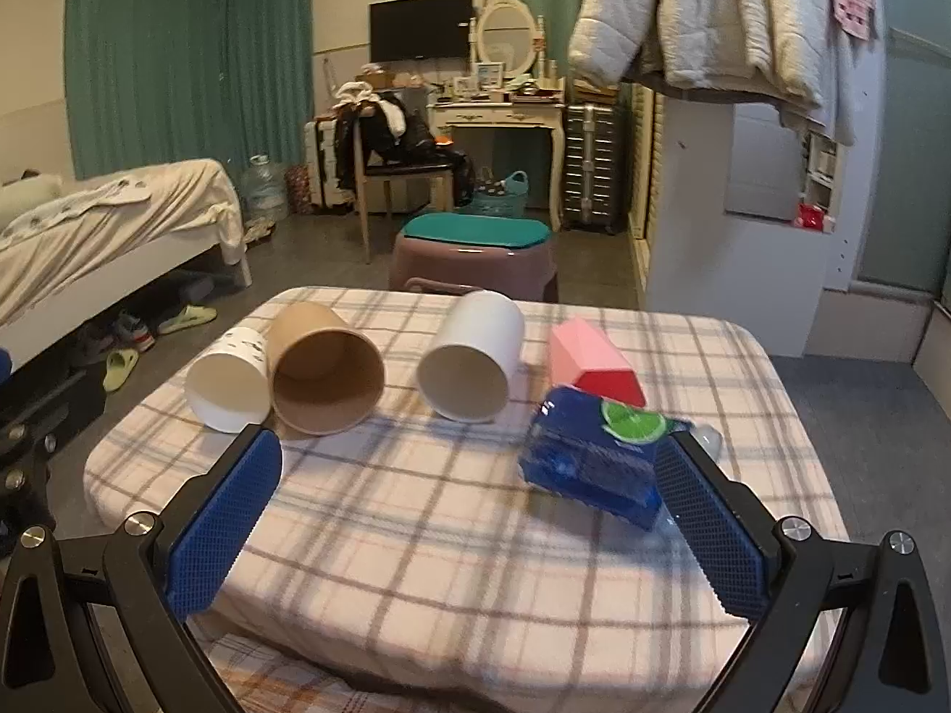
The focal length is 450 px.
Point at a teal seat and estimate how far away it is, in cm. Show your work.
Location: (444, 228)
Edges: (405, 224), (549, 236)
Apparent span = sqrt((549 - 405)^2 + (236 - 224)^2) = 144 px
Actual span: about 31.4 cm
Distance from the camera = focal length * actual span / apparent span = 450 * 31.4 / 144 = 98.1 cm
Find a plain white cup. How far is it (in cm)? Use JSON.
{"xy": [468, 365], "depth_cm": 31.2}
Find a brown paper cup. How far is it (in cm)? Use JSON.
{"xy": [327, 375], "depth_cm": 35.9}
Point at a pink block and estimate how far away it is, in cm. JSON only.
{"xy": [581, 355], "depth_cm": 30.6}
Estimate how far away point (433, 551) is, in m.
0.227
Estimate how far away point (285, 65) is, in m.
2.950
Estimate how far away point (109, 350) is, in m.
1.257
